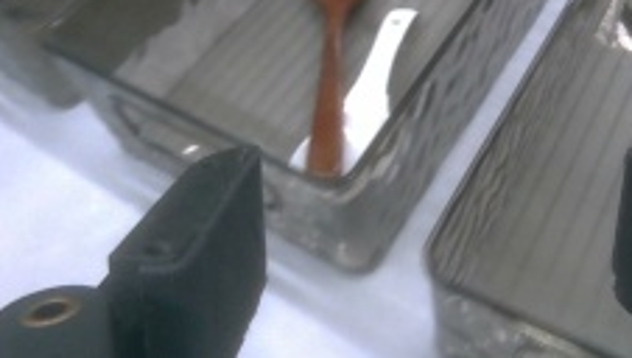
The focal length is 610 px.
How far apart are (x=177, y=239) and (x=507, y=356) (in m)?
0.149

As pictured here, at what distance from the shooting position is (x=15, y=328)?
0.066 metres

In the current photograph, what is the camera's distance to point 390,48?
30.2 cm

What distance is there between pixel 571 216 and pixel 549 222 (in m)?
0.010

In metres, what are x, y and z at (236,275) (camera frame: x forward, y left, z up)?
(0.088, 0.011, -0.013)

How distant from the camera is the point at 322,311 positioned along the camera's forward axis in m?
0.254

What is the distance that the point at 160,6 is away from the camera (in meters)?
0.304

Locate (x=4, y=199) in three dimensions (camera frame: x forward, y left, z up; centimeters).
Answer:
(31.4, 15.0, -1.0)

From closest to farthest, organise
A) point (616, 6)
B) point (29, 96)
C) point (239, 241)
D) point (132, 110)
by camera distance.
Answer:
point (239, 241) < point (132, 110) < point (616, 6) < point (29, 96)

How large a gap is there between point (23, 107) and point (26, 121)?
0.037ft

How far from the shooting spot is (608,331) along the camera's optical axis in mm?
227

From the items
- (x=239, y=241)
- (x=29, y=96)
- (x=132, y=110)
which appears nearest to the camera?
(x=239, y=241)

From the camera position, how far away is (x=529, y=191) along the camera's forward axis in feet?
0.866

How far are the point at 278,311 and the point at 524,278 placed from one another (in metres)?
0.102

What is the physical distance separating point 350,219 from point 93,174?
156 mm

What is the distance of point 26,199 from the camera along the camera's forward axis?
31.2cm

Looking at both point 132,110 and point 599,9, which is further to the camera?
point 599,9

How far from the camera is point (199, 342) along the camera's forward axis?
7.4cm

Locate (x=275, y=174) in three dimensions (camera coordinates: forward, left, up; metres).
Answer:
(0.211, 0.013, 0.002)

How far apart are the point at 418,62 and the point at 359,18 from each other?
4.8cm

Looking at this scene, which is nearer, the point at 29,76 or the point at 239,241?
the point at 239,241

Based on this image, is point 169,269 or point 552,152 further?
point 552,152

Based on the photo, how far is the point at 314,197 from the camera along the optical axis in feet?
0.689
